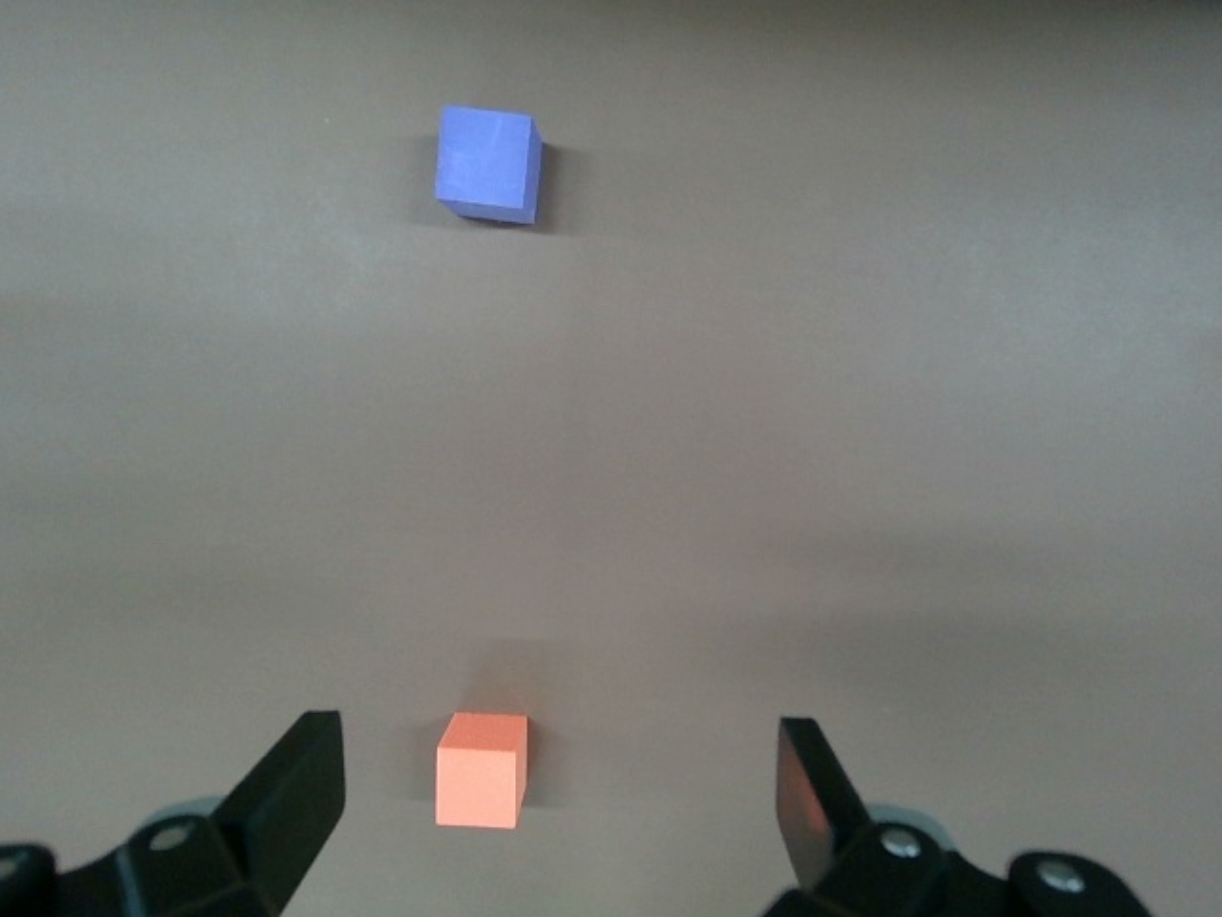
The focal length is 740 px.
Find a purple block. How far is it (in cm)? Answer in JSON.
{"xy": [487, 161], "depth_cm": 48.8}
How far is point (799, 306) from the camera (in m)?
0.557
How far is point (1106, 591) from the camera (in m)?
0.585
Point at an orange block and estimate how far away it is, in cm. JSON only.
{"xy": [480, 770], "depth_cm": 54.7}
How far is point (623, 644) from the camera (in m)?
0.596
